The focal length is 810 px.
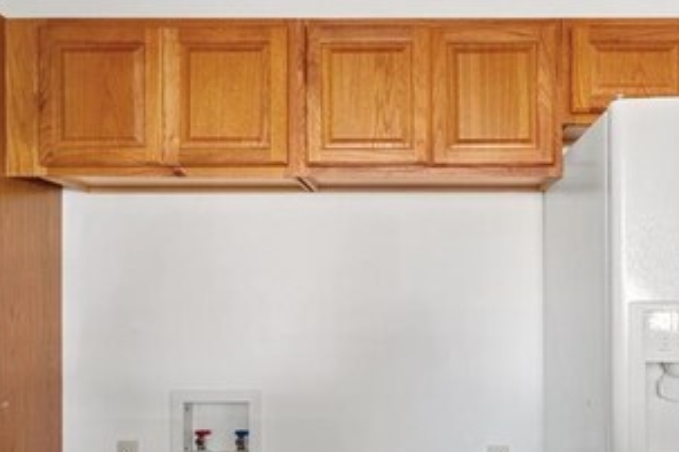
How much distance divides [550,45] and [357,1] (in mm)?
631

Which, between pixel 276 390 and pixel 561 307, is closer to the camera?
pixel 561 307

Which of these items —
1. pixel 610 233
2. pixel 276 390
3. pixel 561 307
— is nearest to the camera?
pixel 610 233

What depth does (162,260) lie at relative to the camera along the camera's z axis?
267 centimetres

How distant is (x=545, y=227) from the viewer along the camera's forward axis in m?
2.51

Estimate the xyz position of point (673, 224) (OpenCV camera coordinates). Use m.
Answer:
(0.68, 0.00, 1.61)

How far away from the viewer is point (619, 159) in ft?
5.41

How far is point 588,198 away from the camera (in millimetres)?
1876

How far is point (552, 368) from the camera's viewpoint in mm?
2345

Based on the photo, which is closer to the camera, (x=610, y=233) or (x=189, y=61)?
(x=610, y=233)

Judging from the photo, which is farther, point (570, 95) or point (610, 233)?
point (570, 95)

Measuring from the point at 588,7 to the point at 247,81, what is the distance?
3.50ft

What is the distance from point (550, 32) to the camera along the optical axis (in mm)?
2299

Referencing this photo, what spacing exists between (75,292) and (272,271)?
638 mm

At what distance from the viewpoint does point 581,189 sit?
197 cm

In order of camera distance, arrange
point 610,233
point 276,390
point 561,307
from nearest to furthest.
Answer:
point 610,233
point 561,307
point 276,390

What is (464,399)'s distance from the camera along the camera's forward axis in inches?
100

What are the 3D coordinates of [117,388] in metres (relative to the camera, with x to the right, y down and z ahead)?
(-0.71, 0.53, 2.64)

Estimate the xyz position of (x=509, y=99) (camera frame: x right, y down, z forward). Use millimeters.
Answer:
(484, -354, 2290)

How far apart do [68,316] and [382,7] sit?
140 centimetres

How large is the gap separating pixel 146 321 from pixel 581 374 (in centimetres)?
141

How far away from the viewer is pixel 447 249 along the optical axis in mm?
2593

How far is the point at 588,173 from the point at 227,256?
1.23 meters
